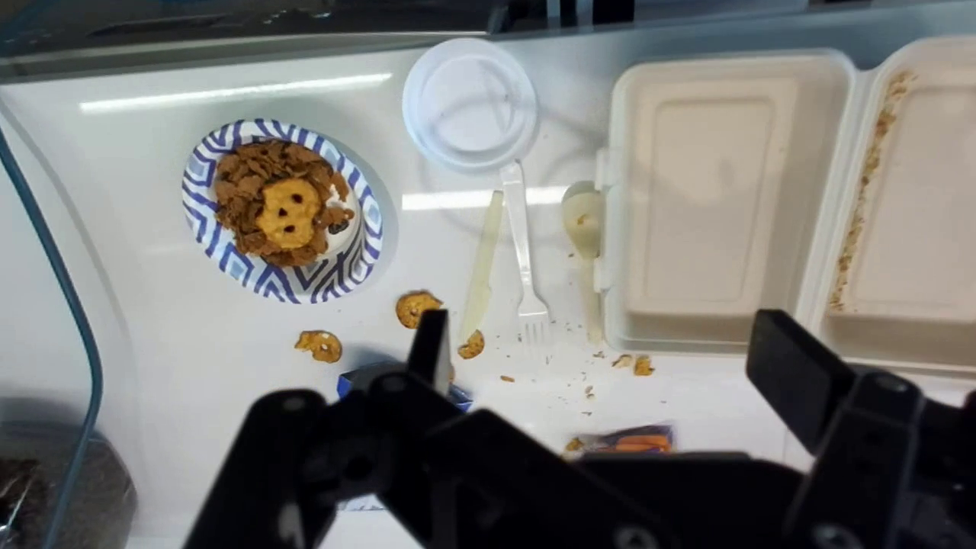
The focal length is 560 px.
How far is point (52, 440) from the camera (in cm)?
61.1
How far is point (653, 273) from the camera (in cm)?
44.9
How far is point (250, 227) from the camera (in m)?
0.448
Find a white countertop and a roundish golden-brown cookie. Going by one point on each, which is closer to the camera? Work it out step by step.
White countertop: at (207, 434), depth ≈ 60.5 cm
Roundish golden-brown cookie: at (320, 347), depth ≈ 52.1 cm
Compare the depths: 52.1 < 60.5
Closer to the camera: roundish golden-brown cookie
